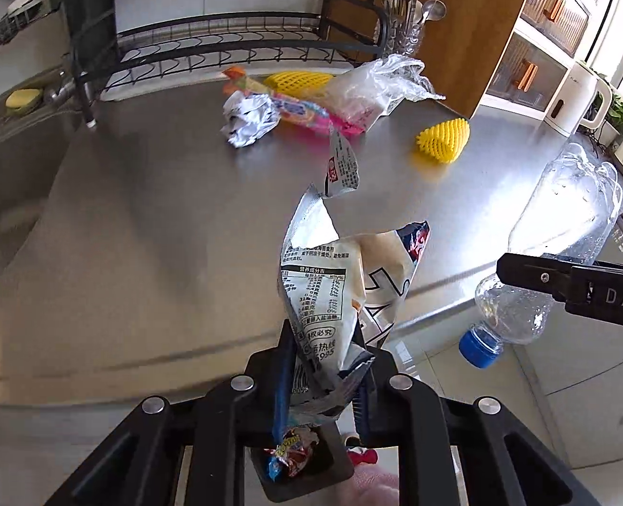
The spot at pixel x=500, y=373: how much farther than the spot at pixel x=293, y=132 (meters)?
0.678 m
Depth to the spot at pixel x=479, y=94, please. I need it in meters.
0.362 m
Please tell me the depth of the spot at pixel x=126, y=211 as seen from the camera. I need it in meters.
0.209 m
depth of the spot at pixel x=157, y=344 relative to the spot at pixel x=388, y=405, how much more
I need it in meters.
0.085 m
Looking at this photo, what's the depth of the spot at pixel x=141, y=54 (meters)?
0.344 m
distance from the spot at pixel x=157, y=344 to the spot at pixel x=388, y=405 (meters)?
0.145 m
